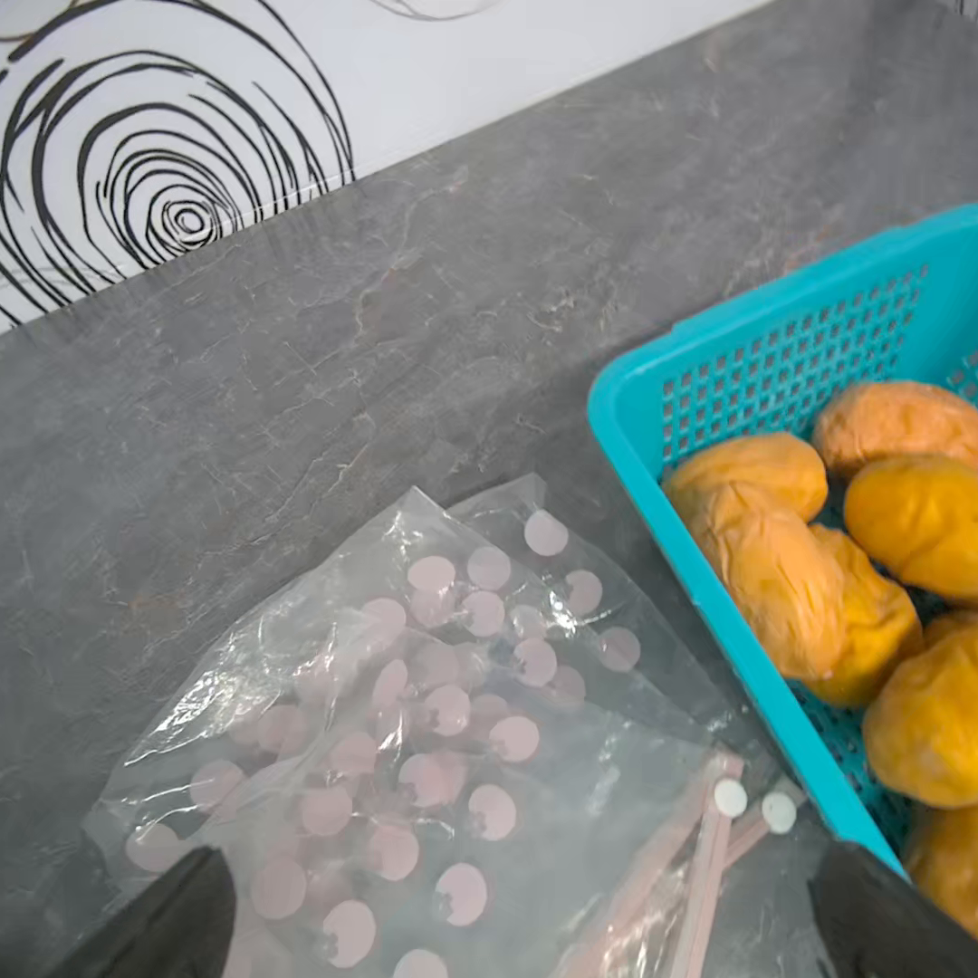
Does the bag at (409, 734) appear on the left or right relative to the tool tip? Left.
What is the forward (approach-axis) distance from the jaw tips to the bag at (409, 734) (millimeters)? Approx. 189 millimeters.
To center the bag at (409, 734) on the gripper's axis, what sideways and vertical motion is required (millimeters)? 60 millimeters to the left, 145 millimeters down.
